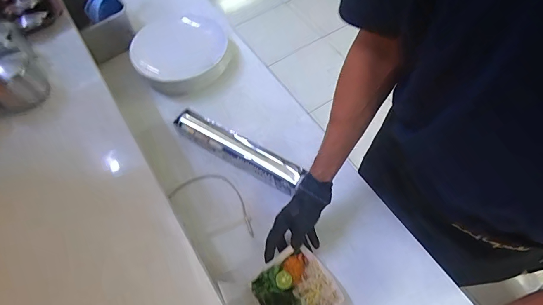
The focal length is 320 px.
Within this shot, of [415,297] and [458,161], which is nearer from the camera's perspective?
[458,161]

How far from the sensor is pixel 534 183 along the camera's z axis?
14.84 inches

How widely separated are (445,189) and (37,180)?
23.17 inches

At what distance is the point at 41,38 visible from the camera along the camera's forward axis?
60.8cm

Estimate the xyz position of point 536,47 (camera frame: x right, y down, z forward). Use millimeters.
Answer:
(321, -127, 377)

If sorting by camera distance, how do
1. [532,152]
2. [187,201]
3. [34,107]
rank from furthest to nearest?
[187,201], [34,107], [532,152]

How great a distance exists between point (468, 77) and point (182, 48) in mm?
690

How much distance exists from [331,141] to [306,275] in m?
0.245

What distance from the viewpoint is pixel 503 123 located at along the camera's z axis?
40.3 centimetres

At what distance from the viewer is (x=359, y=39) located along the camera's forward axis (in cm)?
42.0

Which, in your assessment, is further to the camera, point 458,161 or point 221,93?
point 221,93

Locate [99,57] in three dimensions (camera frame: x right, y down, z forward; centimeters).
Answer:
(-44.9, -24.8, 87.0)

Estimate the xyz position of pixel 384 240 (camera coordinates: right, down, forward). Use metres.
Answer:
(0.225, 0.176, 0.630)

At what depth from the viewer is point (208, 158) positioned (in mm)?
718

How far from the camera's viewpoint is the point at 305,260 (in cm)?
58.5

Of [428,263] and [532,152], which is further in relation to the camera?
[428,263]

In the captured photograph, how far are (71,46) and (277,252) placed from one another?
1.736 ft

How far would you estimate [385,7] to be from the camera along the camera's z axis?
38.0 centimetres

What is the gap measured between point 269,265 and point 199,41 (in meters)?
0.608

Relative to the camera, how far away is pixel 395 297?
579 mm

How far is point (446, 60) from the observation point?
41.4 centimetres

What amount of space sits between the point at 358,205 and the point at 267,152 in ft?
0.716

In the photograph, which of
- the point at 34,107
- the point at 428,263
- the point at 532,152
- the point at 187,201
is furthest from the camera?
the point at 187,201
